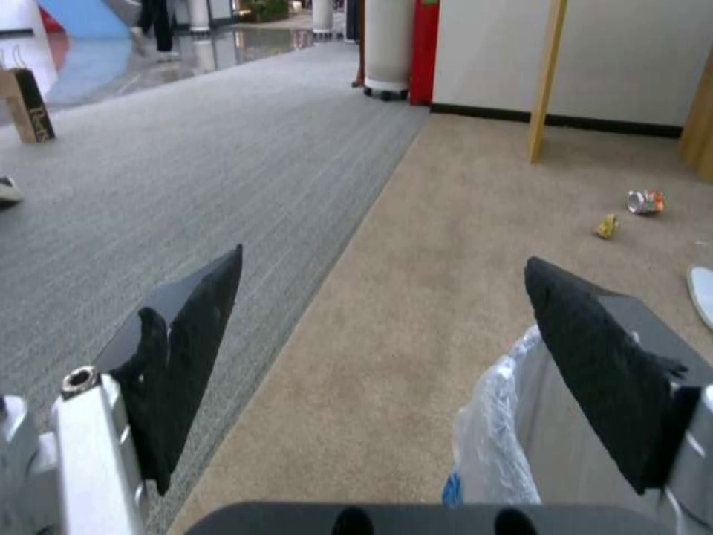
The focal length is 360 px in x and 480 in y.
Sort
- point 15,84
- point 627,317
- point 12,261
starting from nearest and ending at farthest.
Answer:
point 627,317 < point 12,261 < point 15,84

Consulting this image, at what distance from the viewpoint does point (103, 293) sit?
0.88 metres

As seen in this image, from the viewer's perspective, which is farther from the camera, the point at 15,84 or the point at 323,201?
the point at 15,84

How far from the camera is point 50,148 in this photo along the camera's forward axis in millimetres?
1694

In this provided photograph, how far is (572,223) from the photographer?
1.16 m

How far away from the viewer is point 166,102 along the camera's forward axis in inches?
95.51

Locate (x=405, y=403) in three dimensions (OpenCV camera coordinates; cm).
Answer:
(8.2, 17.8, 64.3)

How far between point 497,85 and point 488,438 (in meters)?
2.12

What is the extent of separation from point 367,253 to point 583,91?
5.470ft

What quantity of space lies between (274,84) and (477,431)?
298.7cm

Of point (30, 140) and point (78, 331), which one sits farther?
point (30, 140)

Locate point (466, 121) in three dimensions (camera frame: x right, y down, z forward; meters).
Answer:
(0.622, -0.644, 2.082)

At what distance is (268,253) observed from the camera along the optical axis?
3.353ft

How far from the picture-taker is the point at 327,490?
525mm

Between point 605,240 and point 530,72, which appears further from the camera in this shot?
point 530,72

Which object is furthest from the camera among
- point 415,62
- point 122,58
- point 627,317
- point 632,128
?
point 122,58

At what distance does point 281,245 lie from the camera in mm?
1057

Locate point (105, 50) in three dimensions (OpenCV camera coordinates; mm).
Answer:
(-3282, -2130, 4584)

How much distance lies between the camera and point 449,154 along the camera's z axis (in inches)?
65.05

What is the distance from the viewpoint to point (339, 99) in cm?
249.8

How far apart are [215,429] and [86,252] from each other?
718mm

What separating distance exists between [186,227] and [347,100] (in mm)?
1597

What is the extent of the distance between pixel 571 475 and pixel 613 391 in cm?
39.3
